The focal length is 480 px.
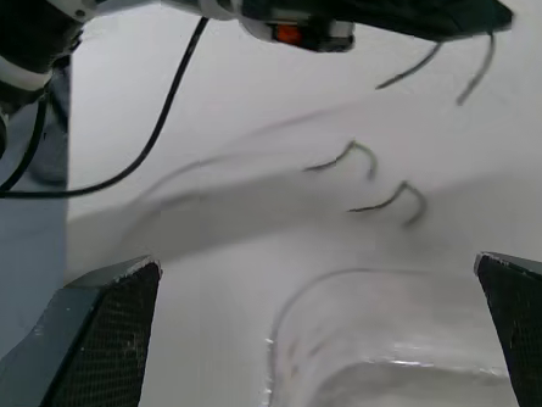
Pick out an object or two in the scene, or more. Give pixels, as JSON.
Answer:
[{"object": "bare stem", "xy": [486, 65]}]

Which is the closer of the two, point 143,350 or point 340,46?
point 143,350

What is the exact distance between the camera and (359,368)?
0.820ft

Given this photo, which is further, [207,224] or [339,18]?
[207,224]

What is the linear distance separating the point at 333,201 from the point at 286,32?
0.432ft

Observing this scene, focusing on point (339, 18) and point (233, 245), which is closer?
point (339, 18)

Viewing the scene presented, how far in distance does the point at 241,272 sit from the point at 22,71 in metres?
0.175

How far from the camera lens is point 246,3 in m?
0.241

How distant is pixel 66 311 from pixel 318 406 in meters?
0.200

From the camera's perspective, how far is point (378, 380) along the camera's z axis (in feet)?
0.801

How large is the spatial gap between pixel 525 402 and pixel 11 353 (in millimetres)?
84

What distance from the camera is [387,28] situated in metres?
0.228

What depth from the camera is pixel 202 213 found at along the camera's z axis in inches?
13.84

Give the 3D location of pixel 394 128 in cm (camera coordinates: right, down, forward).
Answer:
(10.0, -6.1, 38.8)

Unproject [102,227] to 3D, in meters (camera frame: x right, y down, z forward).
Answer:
(-0.126, 0.018, 0.356)

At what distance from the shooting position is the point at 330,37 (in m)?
0.247

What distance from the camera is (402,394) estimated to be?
9.36 inches

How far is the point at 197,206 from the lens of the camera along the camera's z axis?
14.07 inches
